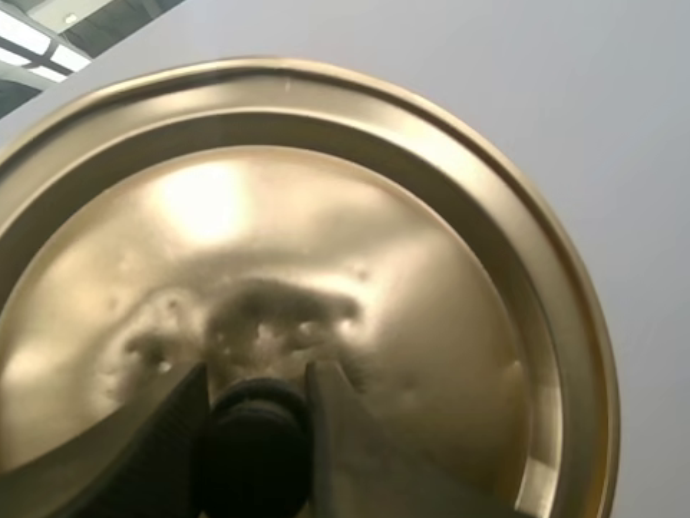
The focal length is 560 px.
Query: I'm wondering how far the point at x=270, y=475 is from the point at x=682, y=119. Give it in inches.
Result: 14.3 inches
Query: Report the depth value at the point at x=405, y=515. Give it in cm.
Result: 6.2 centimeters
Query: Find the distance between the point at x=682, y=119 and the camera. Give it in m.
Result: 0.360 meters
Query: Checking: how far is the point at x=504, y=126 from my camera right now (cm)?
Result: 36.6 centimeters
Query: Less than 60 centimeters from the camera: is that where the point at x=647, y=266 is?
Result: Yes
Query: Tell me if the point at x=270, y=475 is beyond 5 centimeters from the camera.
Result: Yes
